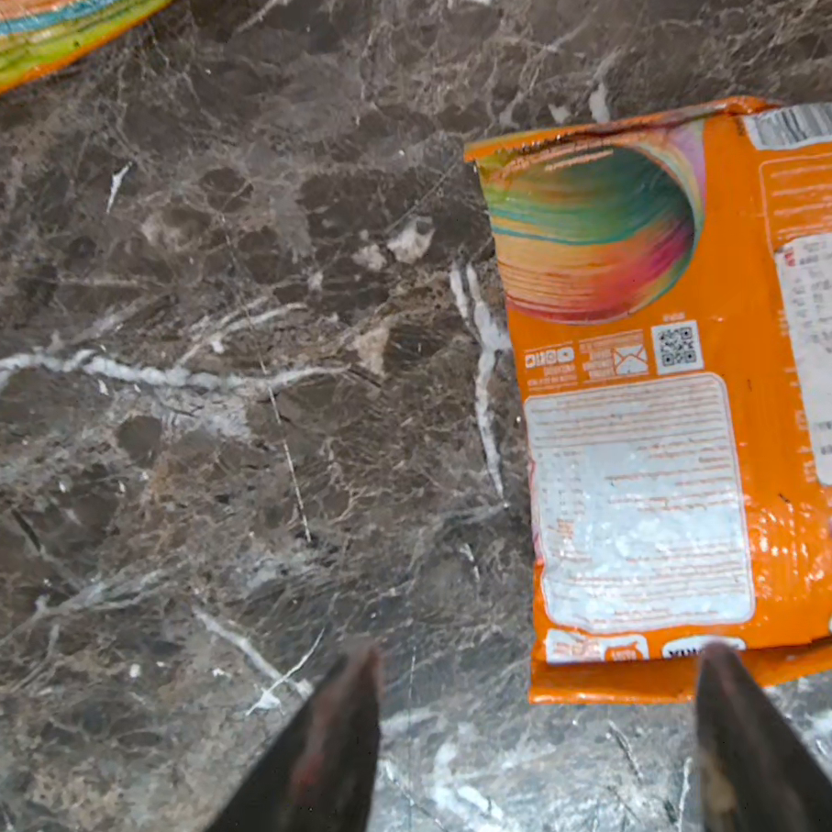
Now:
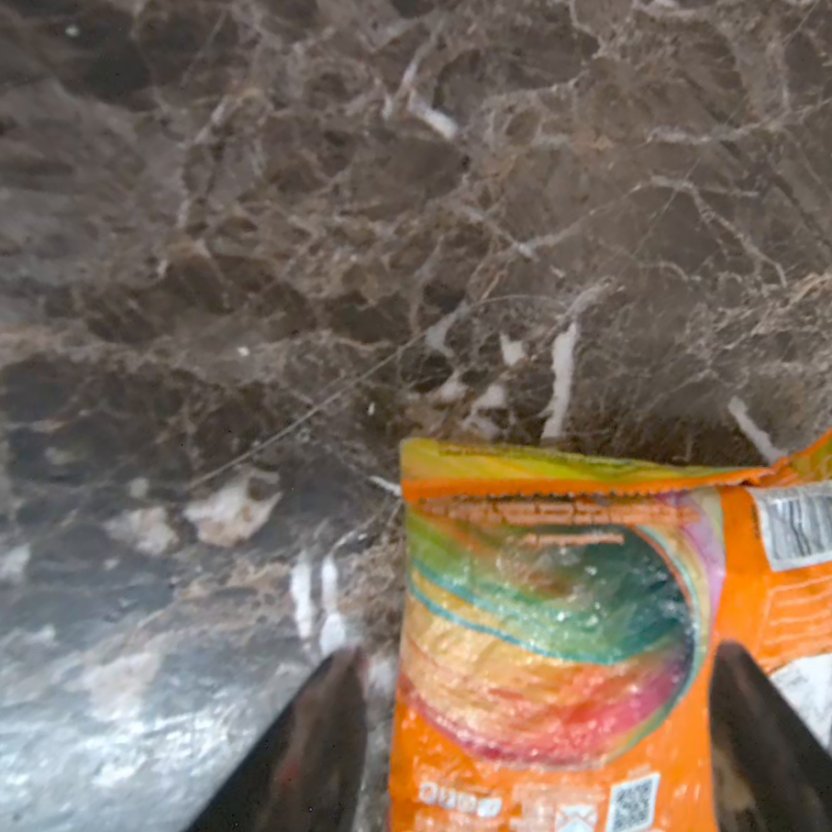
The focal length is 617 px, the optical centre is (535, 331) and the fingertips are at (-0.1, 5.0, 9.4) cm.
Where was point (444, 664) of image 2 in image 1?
[515, 265]
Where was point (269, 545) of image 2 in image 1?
[433, 260]
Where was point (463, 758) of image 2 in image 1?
[543, 327]
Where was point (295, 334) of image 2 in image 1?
[426, 137]
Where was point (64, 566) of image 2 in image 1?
[337, 280]
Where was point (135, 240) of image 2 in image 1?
[345, 111]
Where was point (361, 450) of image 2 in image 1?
[475, 196]
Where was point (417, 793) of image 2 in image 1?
[525, 366]
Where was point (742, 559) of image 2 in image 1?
[722, 144]
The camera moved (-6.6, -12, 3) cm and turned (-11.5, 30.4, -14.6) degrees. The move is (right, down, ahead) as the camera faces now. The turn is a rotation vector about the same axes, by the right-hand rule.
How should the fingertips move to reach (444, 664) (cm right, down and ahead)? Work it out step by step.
In image 1: (515, 265)
Lens distortion: small
With the camera's turn undone = (515, 265) rotated by (11.5, -30.4, 14.6) degrees = (180, 57)
Parallax in y = 57 - 664 = -607 px
Pixels from centre = 57 - 331 = -274 px
Depth = (focal length * move down - pixels from centre * move ahead) / parallax = (617 * (-12) - (-274) * 3) / (-607) = (-7404 - (-822)) / (-607) = -6582 / (-607) = 10.8 cm
Right of the camera: about -1.6 cm
Down from the camera: about 5.5 cm
From the fingertips = (right, down, depth) - fingertips = (-1.6, 5.5, 10.8) - (-0.1, 5.0, 9.4) = (-1.5, 0.5, 1.4) cm
Is that point where the fingertips would close? maybe
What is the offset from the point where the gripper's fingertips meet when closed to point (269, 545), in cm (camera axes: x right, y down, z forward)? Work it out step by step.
In image 1: (433, 260)
Lens distortion: small
With the camera's turn undone = (433, 260) rotated by (11.5, -30.4, 14.6) degrees = (57, 5)
Parallax in y = 5 - 545 = -540 px
Pixels from centre = 5 - 331 = -326 px
Depth = (focal length * move down - pixels from centre * move ahead) / parallax = (617 * (-12) - (-326) * 3) / (-540) = (-7404 - (-978)) / (-540) = -6426 / (-540) = 11.9 cm
Right of the camera: about -5.2 cm
Down from the camera: about 3.9 cm
From the fingertips = (right, down, depth) - fingertips = (-5.2, 3.9, 11.9) - (-0.1, 5.0, 9.4) = (-5.1, -1.1, 2.5) cm
Is that point where the fingertips would close? no
